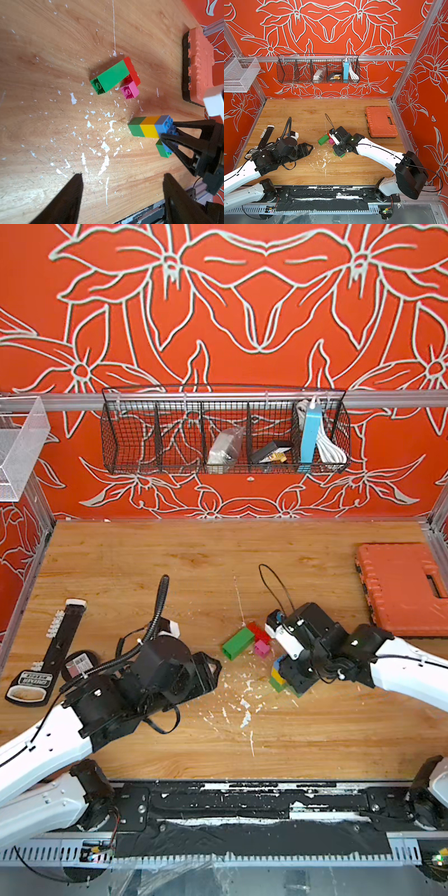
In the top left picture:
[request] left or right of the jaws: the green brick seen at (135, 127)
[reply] right
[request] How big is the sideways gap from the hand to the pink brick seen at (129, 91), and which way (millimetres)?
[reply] right 17mm
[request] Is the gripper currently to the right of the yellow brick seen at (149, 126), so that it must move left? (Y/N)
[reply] N
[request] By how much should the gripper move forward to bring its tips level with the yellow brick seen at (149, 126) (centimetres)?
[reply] 14.9cm
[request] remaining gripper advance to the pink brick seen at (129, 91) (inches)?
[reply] 8.0in
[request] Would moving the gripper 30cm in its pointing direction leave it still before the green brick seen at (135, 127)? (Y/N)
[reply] N
